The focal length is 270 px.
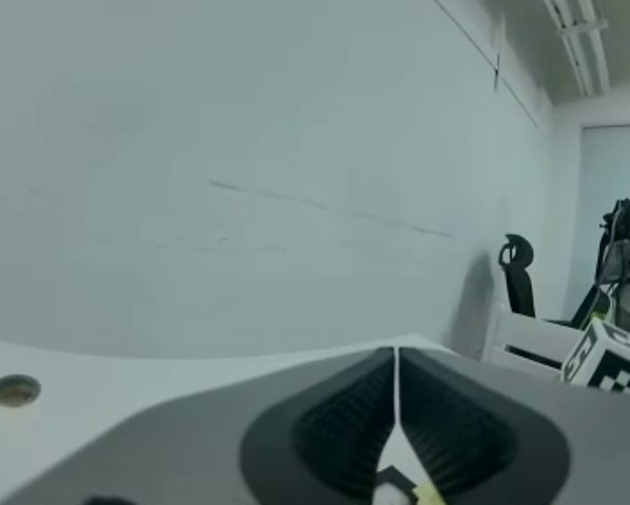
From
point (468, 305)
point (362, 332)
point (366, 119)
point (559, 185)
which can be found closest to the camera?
point (366, 119)

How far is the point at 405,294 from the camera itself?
1057mm

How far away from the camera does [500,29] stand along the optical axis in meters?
1.148

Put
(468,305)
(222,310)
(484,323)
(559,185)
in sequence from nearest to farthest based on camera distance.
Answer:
(222,310) → (468,305) → (484,323) → (559,185)

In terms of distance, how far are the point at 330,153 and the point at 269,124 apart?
203 millimetres

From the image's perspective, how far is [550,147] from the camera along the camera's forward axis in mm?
1788

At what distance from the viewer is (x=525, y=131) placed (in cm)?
146.5

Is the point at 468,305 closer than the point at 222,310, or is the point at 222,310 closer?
the point at 222,310

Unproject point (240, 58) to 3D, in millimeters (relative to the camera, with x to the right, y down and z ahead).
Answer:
(-226, -495, 627)

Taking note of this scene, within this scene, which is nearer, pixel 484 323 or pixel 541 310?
pixel 484 323

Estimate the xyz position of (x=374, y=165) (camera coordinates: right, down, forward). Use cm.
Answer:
(19.7, -30.0, 88.4)

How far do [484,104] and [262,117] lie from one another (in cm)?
126.0

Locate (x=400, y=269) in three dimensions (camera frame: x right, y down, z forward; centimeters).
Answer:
(32.6, 7.2, 102.4)

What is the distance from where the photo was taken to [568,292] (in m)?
1.727

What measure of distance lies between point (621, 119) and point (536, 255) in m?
1.567

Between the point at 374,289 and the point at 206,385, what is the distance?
0.691 metres

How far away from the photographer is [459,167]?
1.116 meters

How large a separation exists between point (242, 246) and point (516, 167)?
5.860ft

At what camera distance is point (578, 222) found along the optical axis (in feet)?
5.383

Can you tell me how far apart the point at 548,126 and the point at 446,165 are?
74.22 inches

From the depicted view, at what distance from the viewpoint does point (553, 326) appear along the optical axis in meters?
0.602

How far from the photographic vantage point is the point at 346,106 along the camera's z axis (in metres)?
0.793

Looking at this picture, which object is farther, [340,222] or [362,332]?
[362,332]
